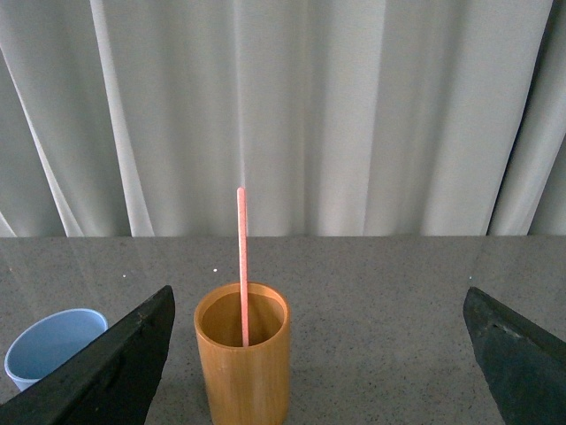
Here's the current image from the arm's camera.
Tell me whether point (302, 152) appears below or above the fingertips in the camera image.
above

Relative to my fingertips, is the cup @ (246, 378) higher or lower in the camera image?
lower

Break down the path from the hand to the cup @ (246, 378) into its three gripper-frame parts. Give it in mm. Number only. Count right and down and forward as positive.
-38, 183, 102

